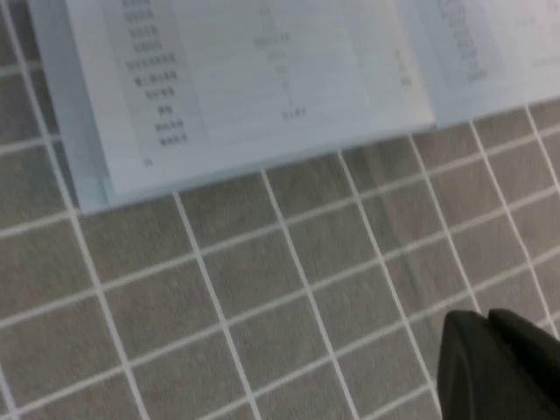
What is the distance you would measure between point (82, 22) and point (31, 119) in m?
0.058

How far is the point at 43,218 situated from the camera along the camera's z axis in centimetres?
27.5

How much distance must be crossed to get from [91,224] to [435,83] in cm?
23.6

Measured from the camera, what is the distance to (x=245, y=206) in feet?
1.001

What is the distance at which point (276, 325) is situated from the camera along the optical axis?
295mm

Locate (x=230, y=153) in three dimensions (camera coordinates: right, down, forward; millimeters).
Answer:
(-26, -36, 296)

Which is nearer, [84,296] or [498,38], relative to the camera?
[84,296]

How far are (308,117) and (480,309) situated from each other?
6.40 inches

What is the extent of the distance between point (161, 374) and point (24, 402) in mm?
64

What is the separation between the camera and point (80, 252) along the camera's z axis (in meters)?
0.279

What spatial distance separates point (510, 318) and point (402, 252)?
0.735 feet

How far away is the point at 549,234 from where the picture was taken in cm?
36.5

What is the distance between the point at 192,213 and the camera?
29.8 centimetres

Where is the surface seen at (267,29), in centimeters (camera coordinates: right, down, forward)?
(-0.6, -11.5, 32.6)

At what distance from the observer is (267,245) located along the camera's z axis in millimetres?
303

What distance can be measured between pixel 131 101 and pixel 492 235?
0.241 meters

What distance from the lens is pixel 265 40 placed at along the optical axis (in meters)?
0.325

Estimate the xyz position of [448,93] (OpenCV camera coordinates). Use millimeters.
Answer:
(115, -83, 356)

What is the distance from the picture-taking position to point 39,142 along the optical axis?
11.03 inches
